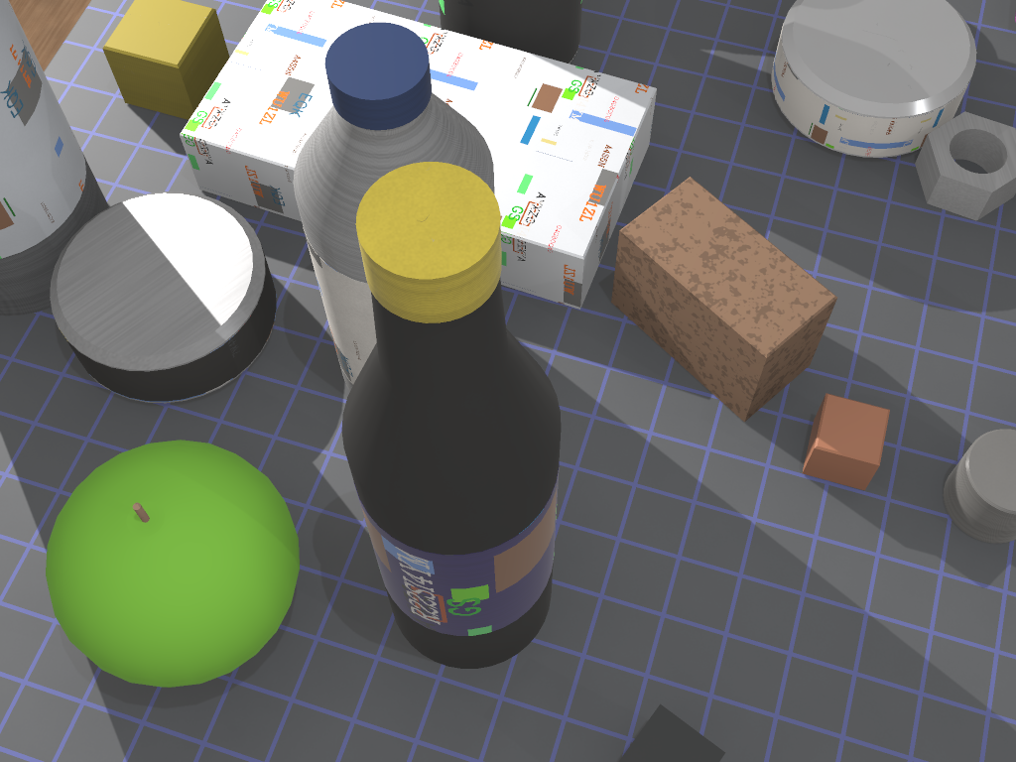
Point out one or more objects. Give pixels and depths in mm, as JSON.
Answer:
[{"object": "bottle", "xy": [451, 425], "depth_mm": 299}, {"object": "block", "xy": [167, 55], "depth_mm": 537}]

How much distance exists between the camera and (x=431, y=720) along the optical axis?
434mm

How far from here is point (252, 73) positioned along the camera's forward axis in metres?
0.530

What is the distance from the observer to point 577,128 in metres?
0.513

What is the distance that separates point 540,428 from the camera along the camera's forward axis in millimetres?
321

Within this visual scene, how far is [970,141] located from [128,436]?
38.0 cm

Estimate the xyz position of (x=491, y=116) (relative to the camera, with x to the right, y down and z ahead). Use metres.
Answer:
(-0.007, -0.111, 0.517)

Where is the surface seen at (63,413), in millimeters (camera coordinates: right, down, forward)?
(-179, 13, 495)

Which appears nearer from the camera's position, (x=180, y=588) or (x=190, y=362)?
(x=180, y=588)

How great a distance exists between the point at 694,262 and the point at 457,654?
16.9cm

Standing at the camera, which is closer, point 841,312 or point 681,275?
point 681,275

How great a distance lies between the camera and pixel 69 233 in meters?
0.498

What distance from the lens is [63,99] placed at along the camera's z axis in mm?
575

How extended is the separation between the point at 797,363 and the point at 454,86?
0.609ft

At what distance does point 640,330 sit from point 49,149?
0.243m

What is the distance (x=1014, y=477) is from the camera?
44.5cm

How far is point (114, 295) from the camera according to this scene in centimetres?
48.0
